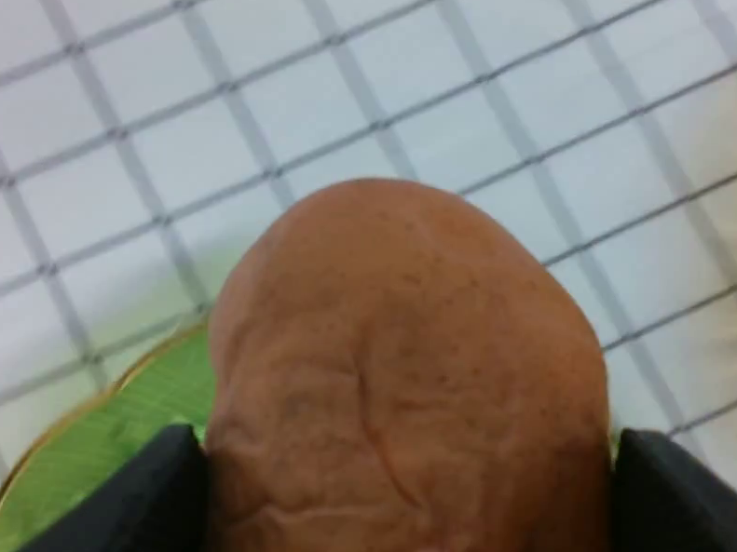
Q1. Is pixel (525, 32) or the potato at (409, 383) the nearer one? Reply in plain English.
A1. Pretty sure it's the potato at (409, 383).

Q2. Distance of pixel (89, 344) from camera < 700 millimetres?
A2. yes

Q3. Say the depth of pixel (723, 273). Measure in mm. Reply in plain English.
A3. Around 317 millimetres.

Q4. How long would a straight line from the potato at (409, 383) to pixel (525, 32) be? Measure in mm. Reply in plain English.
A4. It comes to 263 millimetres.

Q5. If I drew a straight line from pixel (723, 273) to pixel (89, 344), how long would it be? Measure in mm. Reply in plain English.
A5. The distance is about 240 millimetres.

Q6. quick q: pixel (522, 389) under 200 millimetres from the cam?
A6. yes

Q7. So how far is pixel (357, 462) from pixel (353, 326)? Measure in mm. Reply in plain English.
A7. 17 millimetres or so.

